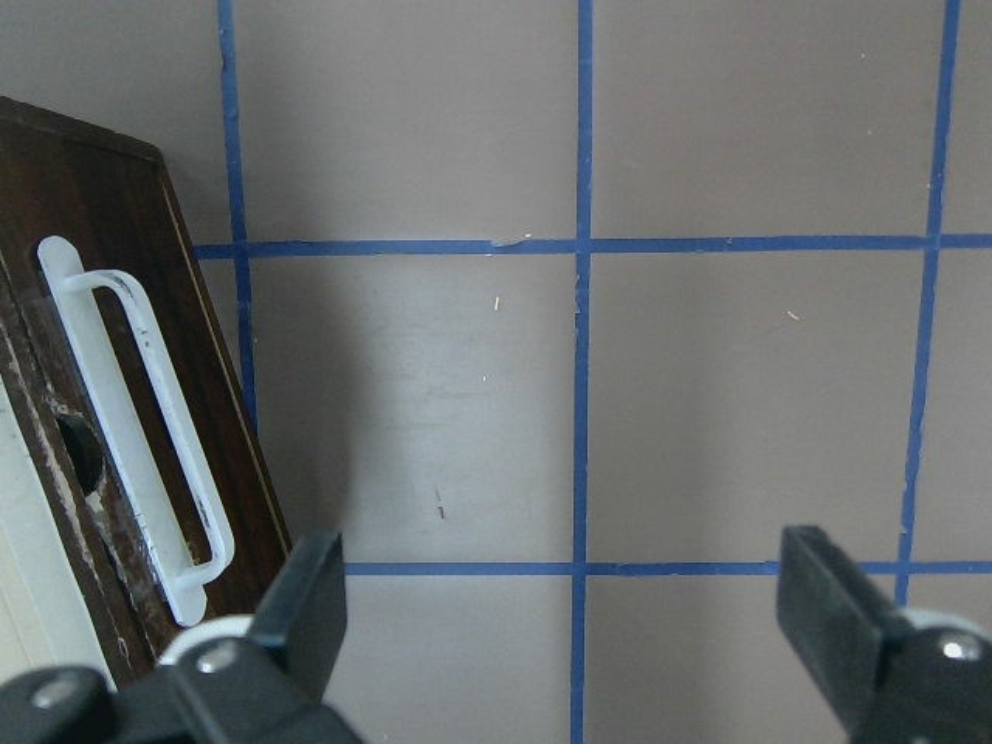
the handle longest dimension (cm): 16.2
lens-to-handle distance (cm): 36.5
